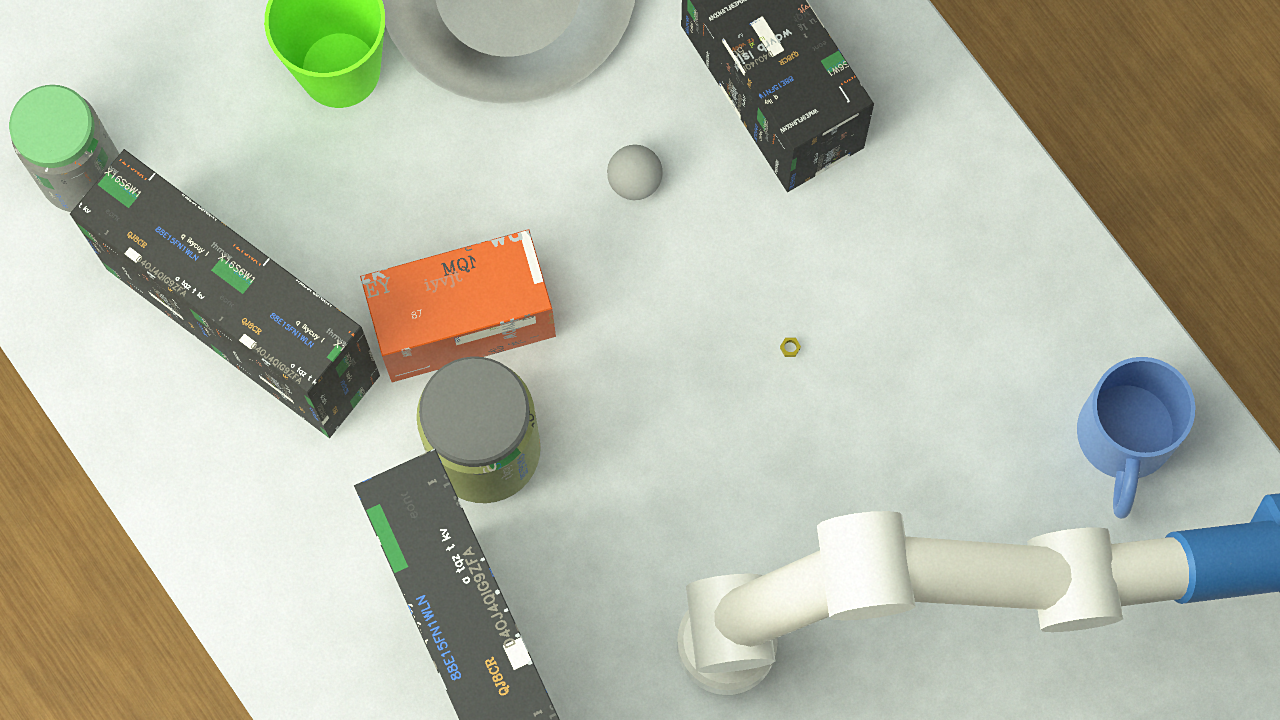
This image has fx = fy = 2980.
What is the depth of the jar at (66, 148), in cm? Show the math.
Physical size ≈ 8.1 cm
Edge pixels: (28, 92), (91, 185)
Size in the image = sqrt((91 - 28)^2 + (185 - 92)^2) = 112 px
Distance = focal length * physical size / size in the image = 2980 * 8.1 / 112 = 215.5 cm
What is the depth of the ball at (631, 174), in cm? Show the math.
Physical size ≈ 3.8 cm
Edge pixels: (615, 191), (653, 153)
Size in the image = sqrt((653 - 615)^2 + (191 - 153)^2) = 54 px
Distance = focal length * physical size / size in the image = 2980 * 3.8 / 54 = 209.7 cm
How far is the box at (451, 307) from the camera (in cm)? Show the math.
Physical size ≈ 12.0 cm
Edge pixels: (375, 329), (544, 282)
Size in the image = sqrt((544 - 375)^2 + (329 - 282)^2) = 175 px
Distance = focal length * physical size / size in the image = 2980 * 12.0 / 175 = 204.3 cm
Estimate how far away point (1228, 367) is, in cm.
297.6
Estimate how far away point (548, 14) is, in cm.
217.6
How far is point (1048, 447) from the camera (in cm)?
210.2
